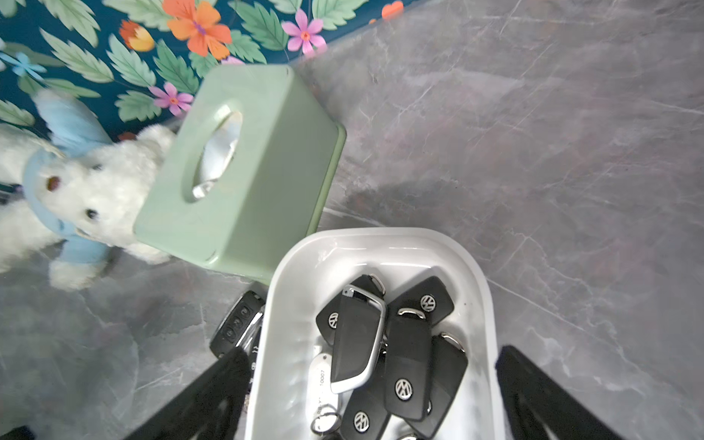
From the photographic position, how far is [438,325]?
0.707ft

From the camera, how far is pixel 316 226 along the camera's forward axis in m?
0.281

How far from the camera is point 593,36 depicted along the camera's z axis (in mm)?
240

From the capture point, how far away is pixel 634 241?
187 mm

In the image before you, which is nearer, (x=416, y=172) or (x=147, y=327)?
(x=416, y=172)

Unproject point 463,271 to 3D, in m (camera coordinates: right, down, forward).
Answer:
(0.079, 0.034, 0.177)

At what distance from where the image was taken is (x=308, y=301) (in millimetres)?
242

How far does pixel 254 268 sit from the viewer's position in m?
0.223

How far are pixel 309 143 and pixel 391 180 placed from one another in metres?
0.092

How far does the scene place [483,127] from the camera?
250mm

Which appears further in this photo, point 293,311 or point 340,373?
point 293,311

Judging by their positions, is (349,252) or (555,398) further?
(349,252)

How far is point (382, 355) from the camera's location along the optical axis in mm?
210

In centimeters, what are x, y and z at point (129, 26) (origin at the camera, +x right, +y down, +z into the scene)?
(-27.7, -22.5, 32.7)

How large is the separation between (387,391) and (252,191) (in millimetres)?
175

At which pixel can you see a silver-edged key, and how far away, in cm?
(358, 340), 20.7 cm

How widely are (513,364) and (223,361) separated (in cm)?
9.4

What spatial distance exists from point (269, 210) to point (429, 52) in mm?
253
